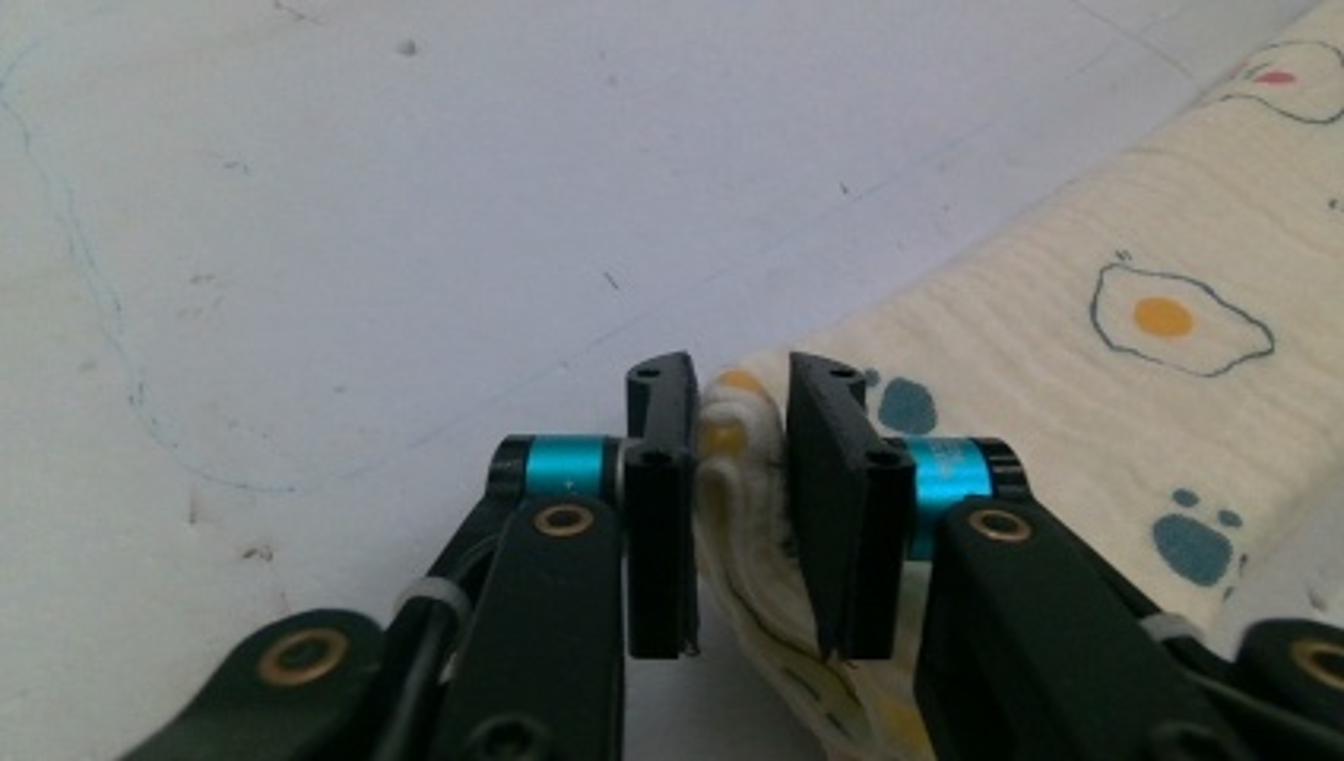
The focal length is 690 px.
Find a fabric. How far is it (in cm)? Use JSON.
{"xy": [1123, 340], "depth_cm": 12.4}
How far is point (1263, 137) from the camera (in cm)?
15.7
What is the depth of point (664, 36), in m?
0.207
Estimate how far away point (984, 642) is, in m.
0.060
